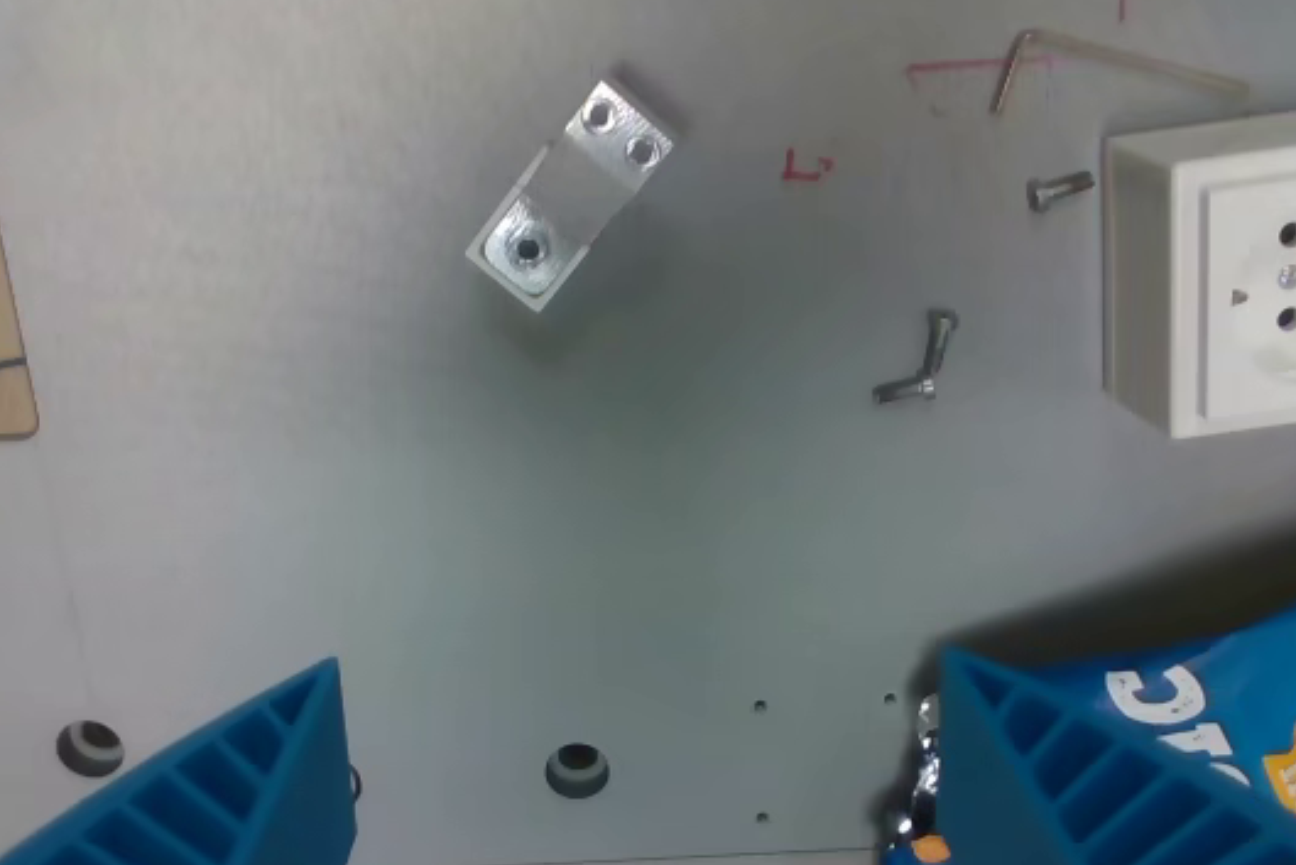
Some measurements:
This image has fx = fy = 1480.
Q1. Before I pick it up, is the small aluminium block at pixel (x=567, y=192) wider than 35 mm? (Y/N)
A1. N

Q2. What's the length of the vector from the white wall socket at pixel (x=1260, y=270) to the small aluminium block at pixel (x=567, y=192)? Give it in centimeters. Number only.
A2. 14

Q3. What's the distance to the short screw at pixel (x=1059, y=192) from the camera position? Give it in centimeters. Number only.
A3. 33

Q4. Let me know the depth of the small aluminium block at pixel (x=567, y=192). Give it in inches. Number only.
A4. 12

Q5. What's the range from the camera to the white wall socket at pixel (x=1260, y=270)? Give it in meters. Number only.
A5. 0.30

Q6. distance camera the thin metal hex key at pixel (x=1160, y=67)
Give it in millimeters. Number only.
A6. 316

